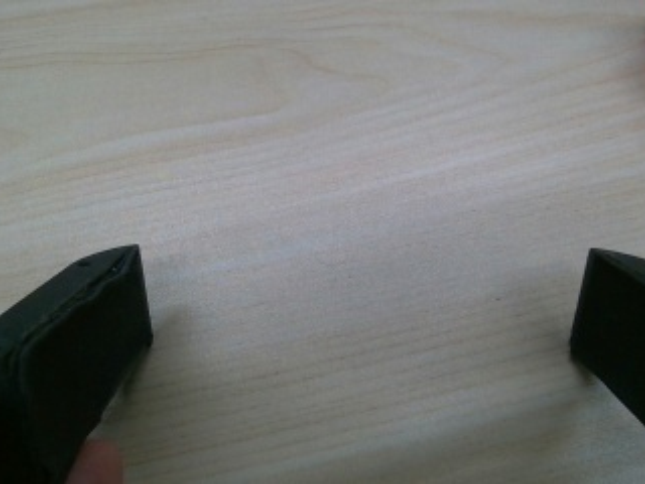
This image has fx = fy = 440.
I wonder if the surface at (x=637, y=59) is further away from the camera than the surface at (x=394, y=206). True or false?
Answer:
true
how far the surface at (x=174, y=172) from the surface at (x=478, y=267)
Tell me briefly.
Answer:
I get 8.2 centimetres.
If you measured from the camera, would the surface at (x=583, y=448) or the surface at (x=450, y=67) be closer? Tell me briefly.
Answer:
That would be the surface at (x=583, y=448).
Estimate the distance from the camera to the surface at (x=492, y=63). Tell me briefly.
Answer:
It's roughly 13.4 centimetres from the lens.
